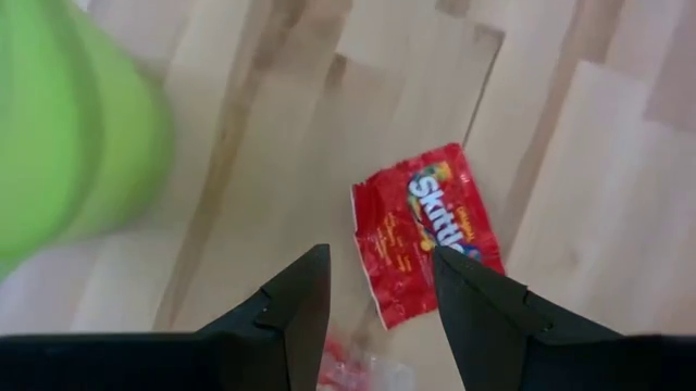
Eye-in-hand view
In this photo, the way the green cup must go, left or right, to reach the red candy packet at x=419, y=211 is right.
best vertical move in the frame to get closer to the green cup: up
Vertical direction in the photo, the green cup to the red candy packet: down.
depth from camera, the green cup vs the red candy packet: closer
